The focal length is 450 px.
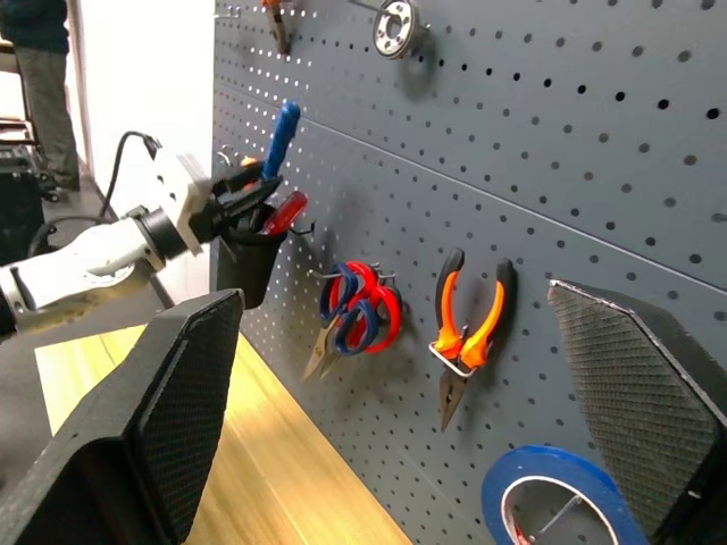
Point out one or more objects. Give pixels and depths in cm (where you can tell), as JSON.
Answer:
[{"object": "person", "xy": [40, 68]}, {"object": "black cup", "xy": [248, 256], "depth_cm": 48.6}]

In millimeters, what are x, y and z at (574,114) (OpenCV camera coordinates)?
(129, -94, 267)

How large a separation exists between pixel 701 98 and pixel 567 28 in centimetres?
8.6

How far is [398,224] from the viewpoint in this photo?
1.330ft

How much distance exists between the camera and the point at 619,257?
0.260 m

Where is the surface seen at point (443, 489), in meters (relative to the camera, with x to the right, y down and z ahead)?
(0.080, 0.209, 0.425)

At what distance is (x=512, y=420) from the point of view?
339 millimetres

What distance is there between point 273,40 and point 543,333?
0.448 meters

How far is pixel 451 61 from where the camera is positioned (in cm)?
33.0

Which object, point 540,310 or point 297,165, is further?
point 297,165

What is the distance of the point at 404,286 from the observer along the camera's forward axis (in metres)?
0.412

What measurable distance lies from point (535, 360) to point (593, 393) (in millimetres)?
243

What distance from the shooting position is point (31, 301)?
37.0cm

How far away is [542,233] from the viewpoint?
0.971 ft

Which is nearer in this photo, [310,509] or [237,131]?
[310,509]

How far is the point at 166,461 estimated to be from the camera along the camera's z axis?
0.065 m

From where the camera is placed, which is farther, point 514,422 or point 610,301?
point 514,422

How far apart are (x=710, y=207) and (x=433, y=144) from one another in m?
0.192
